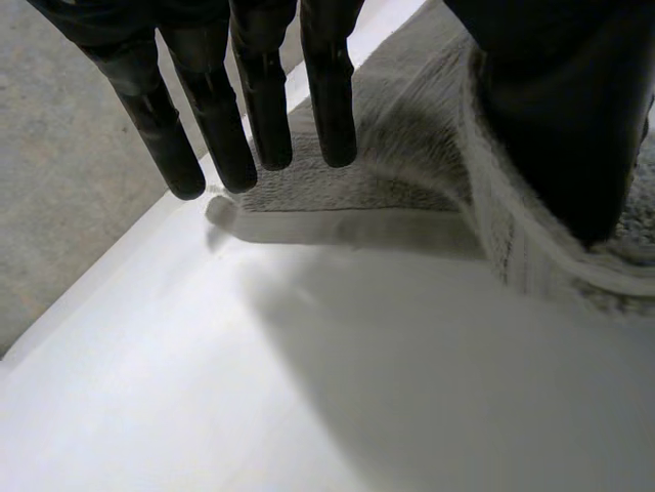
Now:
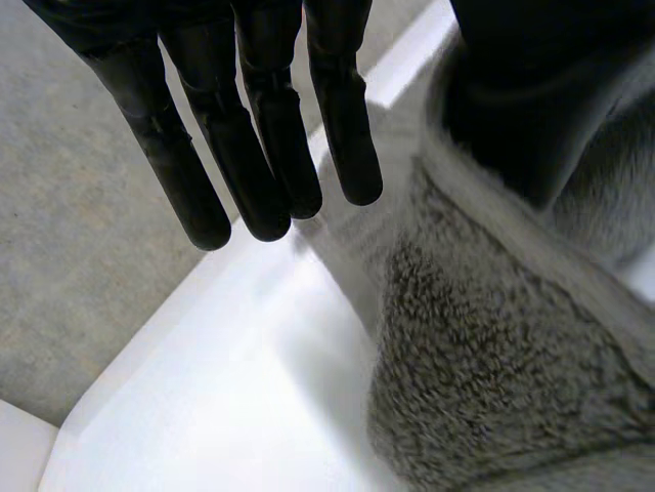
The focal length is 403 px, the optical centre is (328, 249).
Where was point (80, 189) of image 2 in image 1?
[20, 120]
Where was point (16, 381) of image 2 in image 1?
out of view
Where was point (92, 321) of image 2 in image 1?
[34, 260]
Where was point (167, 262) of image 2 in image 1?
[116, 206]
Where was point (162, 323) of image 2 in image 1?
[105, 267]
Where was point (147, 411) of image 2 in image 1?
[76, 354]
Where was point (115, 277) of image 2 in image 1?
[59, 216]
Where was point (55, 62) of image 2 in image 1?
out of view
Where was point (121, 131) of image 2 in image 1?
[67, 61]
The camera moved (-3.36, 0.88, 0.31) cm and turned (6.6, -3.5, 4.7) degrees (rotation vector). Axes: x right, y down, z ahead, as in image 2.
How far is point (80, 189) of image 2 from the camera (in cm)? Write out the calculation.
Match in image 1: (20, 120)
Lens distortion: small
Corrected for the turn = (20, 120) rotated by (-6.6, 3.5, -4.7) degrees = (57, 197)
Shift in x = 57 − 80 = -23 px
Pixels from centre = 57 − 328 = -271 px
Depth = (focal length × move right − pixels from centre × move ahead) ÷ shift = (403 × (-3.36) − (-271) × 0.31) ÷ (-23) = (-1354.08 − (-84.01)) ÷ (-23) = -1270.07 ÷ (-23) = 55.2 cm
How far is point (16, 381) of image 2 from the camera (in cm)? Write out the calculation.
Match in image 1: out of view, so can't triangulate
Estimated depth ≈ 54.2 cm
